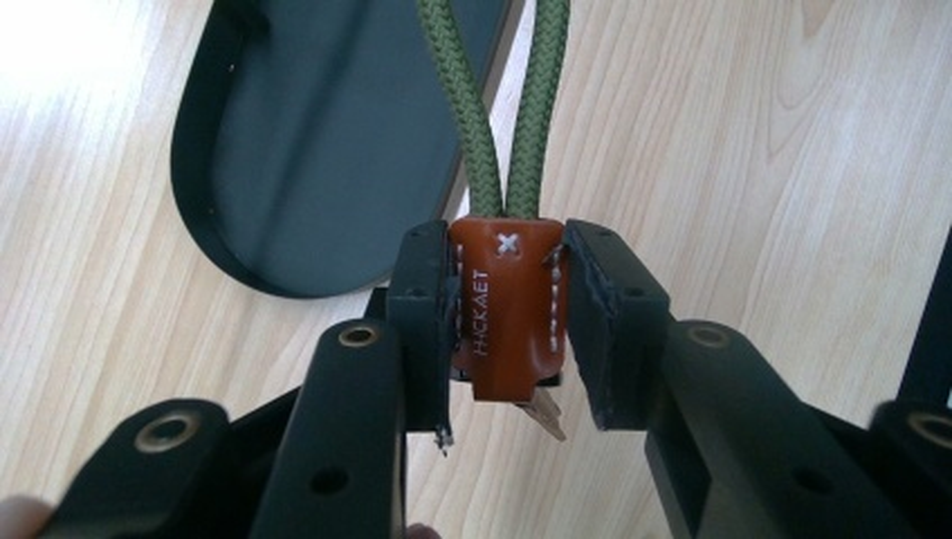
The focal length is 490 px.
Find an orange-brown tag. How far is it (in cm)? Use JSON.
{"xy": [510, 257], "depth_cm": 9.8}
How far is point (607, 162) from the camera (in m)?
0.276
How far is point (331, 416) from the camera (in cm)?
6.0
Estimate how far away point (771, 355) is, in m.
0.267
